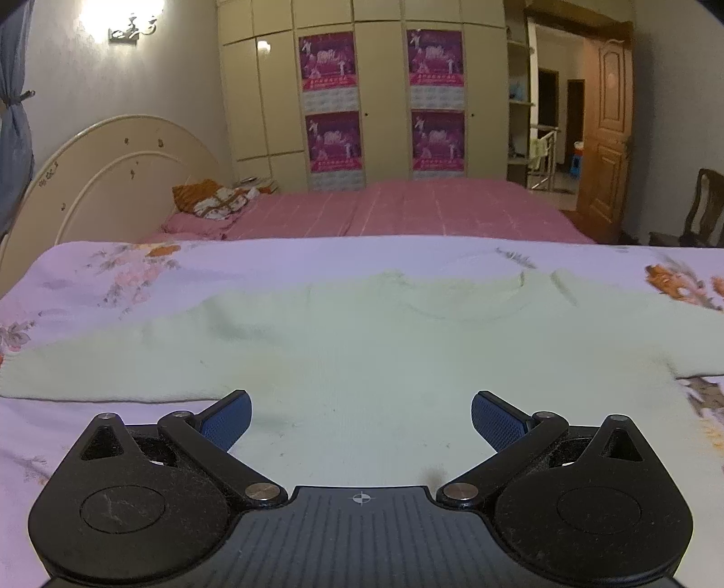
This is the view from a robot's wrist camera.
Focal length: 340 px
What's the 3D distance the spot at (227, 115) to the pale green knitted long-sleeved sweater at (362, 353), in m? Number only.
2.55
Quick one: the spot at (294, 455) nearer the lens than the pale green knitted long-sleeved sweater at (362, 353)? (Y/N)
Y
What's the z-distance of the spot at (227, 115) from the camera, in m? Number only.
2.04
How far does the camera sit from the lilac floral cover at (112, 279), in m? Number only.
0.37
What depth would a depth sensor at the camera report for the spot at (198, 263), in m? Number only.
0.40
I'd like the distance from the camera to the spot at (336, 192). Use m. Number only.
1.90
